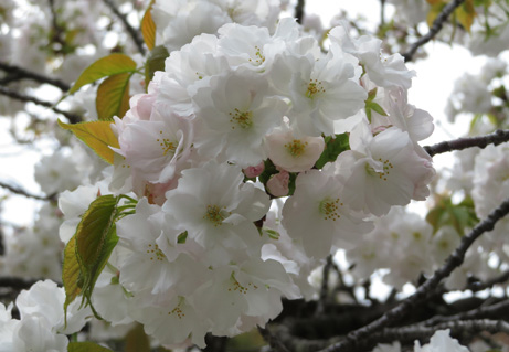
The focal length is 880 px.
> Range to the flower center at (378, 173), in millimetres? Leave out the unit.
432
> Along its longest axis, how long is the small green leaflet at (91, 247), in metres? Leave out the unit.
0.062
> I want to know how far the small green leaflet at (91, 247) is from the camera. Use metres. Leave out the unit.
0.437
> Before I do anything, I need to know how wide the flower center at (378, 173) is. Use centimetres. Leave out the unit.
1.4
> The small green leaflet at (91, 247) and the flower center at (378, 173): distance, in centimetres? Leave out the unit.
14.6
